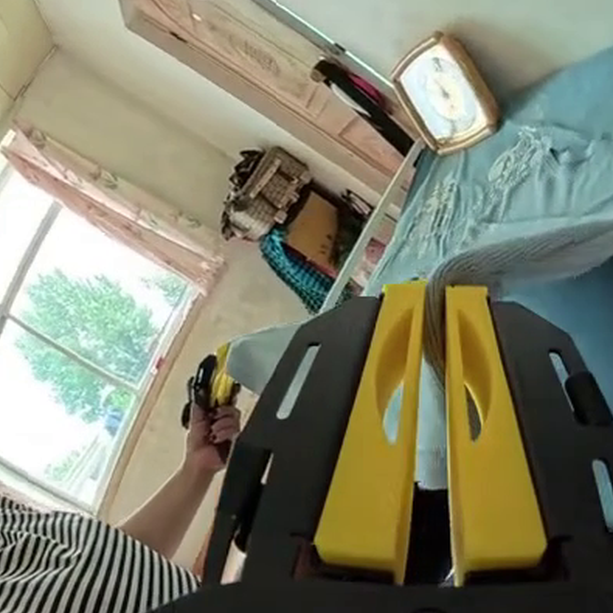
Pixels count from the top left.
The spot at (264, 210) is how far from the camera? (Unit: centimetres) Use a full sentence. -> Measured from the camera, the spot at (264, 210) is 306.1 cm away.
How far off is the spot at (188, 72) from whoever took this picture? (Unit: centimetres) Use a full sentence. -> The spot at (188, 72) is at a depth of 274.5 cm.
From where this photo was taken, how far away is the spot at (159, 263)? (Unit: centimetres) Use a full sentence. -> The depth of the spot at (159, 263) is 376.3 cm.
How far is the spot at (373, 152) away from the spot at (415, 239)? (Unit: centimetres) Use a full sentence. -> A string stretched from the spot at (373, 152) to the spot at (415, 239) would measure 131.8 cm.
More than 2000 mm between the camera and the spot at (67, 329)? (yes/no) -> Yes
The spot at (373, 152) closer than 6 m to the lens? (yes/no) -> Yes
